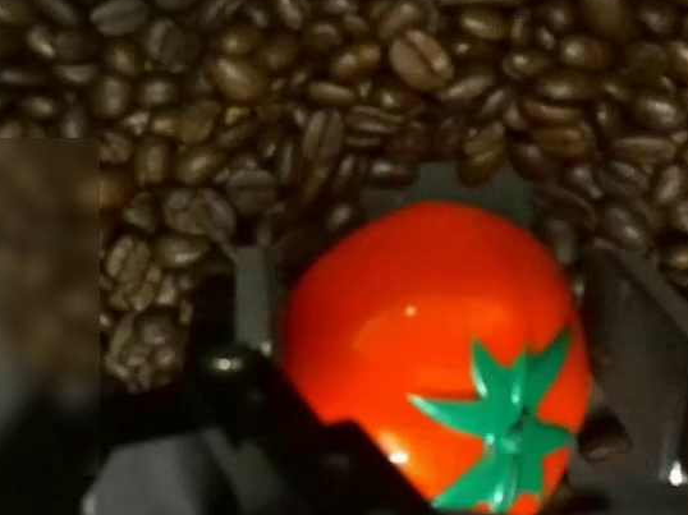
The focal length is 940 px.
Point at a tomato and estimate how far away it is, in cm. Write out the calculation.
Pixel: (436, 343)
Edge pixels: (328, 253), (572, 437)
Size in the image = √((572 - 328)² + (437 - 253)²) = 306 px
Actual size ≈ 4.9 cm
Depth = focal length · actual size / size in the image = 940 · 4.9 / 306 = 15.1 cm
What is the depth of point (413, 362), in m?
0.144
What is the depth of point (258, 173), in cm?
18.2
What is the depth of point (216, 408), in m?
0.116
